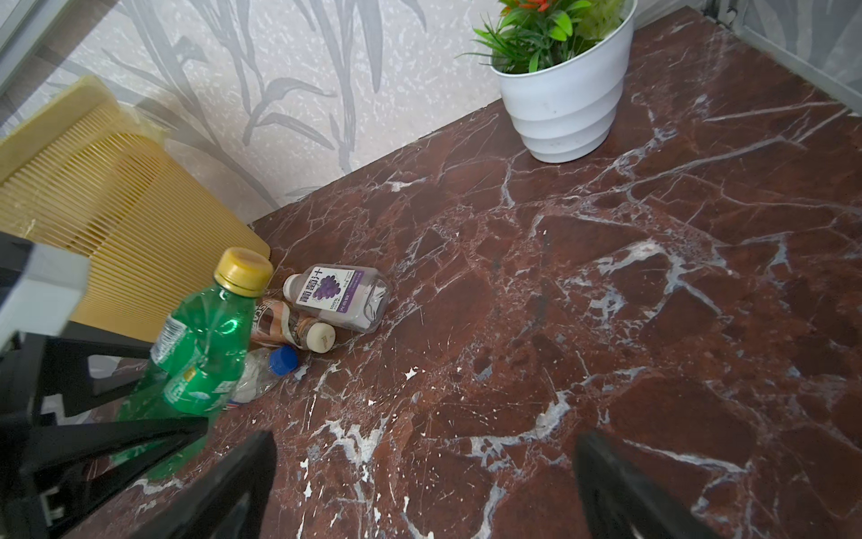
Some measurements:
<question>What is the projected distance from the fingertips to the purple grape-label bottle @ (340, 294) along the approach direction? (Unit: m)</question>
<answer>Estimated 0.246 metres.</answer>
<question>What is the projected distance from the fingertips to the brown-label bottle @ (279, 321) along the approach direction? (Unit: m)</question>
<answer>Estimated 0.248 metres.</answer>
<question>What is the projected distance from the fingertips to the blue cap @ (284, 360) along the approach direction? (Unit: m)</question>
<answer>Estimated 0.220 metres.</answer>
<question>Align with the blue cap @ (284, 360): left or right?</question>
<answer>I'd say left.</answer>
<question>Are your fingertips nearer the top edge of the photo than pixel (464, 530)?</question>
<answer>Yes.</answer>
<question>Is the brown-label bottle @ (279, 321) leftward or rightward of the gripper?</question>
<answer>Should be left.</answer>
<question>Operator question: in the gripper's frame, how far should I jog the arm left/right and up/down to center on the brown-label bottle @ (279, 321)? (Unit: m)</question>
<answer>The in-plane displacement from the gripper axis to the brown-label bottle @ (279, 321) amounts to 0.168 metres to the left and 0.133 metres down.</answer>
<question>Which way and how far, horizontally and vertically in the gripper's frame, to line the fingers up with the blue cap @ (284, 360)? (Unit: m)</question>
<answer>To center the blue cap @ (284, 360) on the tool axis, the gripper moves 0.159 metres to the left and 0.166 metres down.</answer>
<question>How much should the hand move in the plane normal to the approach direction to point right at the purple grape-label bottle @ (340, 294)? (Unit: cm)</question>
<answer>You'd move 8.9 centimetres to the left and 9.6 centimetres down.</answer>
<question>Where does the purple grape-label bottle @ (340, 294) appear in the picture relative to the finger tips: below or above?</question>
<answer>The purple grape-label bottle @ (340, 294) appears above the finger tips in the picture.</answer>
